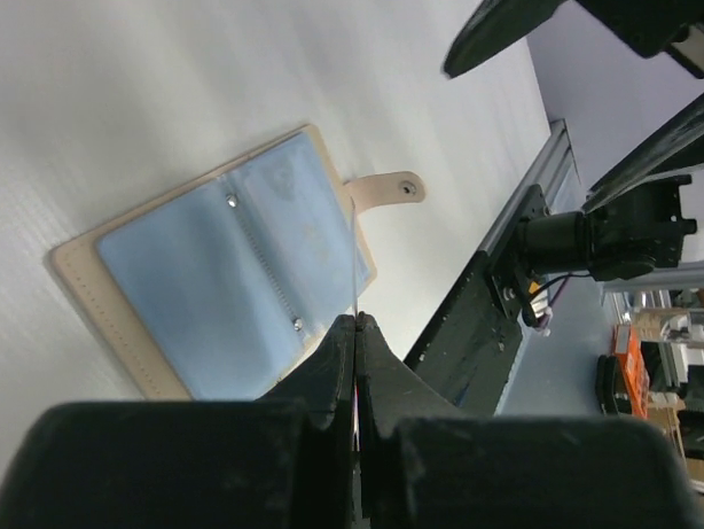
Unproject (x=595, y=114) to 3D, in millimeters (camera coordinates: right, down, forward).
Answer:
(367, -226, 670)

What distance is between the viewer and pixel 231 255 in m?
0.209

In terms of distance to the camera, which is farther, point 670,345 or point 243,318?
point 670,345

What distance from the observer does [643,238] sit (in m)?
0.383

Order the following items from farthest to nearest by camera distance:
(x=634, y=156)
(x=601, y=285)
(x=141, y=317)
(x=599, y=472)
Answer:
(x=601, y=285) > (x=141, y=317) > (x=634, y=156) > (x=599, y=472)

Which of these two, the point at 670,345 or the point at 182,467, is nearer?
the point at 182,467

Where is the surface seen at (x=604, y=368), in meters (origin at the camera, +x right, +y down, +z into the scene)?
(0.389, 0.161, 0.682)

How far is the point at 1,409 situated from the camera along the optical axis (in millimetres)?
141

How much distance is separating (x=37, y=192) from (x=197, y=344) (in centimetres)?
8.3

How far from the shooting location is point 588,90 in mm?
657

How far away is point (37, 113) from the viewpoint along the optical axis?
6.19 inches

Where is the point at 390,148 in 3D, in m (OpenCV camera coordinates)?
(0.028, -0.083, 0.324)

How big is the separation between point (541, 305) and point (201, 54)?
43.4 cm

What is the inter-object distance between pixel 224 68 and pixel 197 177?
0.060 m

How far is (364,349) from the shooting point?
0.358 feet

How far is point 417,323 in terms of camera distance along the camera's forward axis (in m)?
0.330

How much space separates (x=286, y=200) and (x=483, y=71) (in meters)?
0.338

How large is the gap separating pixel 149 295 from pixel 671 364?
1488 mm

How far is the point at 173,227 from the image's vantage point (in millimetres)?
188

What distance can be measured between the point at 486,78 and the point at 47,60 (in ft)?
1.384

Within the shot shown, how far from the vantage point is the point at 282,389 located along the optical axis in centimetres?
8.4

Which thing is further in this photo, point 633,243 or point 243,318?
point 633,243

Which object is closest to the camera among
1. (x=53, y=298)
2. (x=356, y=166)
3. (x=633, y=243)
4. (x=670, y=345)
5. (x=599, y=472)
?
(x=599, y=472)
